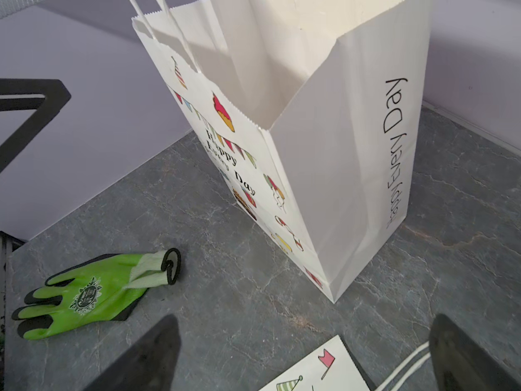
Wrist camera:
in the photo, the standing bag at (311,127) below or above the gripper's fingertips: Above
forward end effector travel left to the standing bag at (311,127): 89 mm
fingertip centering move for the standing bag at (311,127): Right: 4 mm and up: 40 mm
